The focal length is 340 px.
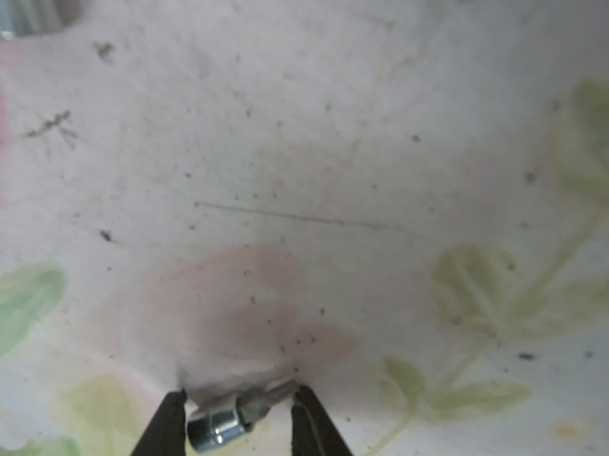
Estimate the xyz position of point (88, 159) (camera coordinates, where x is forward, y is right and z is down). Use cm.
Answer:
(5.9, -4.2, -1.2)

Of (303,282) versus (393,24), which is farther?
(303,282)

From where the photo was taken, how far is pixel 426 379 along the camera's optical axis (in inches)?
3.77

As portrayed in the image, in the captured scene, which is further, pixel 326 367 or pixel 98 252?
pixel 326 367

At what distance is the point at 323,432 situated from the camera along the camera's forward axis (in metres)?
0.08

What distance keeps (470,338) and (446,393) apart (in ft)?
0.06

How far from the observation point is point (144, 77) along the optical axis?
52 millimetres

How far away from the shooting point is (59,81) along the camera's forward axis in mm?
51

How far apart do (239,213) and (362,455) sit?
88 mm

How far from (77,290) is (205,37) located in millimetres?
63

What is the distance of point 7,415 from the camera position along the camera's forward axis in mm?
100

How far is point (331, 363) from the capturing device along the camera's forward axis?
9.2 cm

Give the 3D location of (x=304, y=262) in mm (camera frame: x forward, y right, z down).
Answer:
(74, -1, 7)

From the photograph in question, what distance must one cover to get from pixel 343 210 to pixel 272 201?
14 mm

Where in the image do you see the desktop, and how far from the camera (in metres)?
(279, 156), 0.062 metres

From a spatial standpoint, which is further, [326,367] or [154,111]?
[326,367]

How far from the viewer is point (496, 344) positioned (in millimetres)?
90

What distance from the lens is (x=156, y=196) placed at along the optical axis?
0.06m
